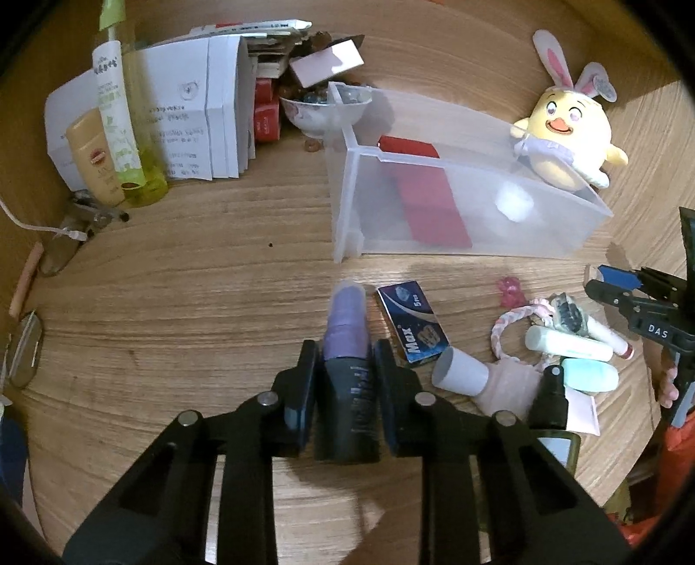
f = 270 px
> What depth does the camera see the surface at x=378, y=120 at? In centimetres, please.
It's roughly 23.5 cm from the lens.
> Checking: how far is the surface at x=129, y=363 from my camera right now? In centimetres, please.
Maybe 11.0 cm.
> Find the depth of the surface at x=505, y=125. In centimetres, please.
The surface at x=505, y=125 sits about 23.6 cm away.
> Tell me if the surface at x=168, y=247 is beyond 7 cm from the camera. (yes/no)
yes
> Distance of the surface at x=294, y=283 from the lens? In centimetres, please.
Roughly 15.6 cm.
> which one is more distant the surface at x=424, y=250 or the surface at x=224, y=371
The surface at x=424, y=250 is farther.
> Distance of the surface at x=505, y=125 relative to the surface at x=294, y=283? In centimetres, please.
Close to 29.9 cm.
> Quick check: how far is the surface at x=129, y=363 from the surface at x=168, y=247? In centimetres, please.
Around 8.9 cm, point to point.
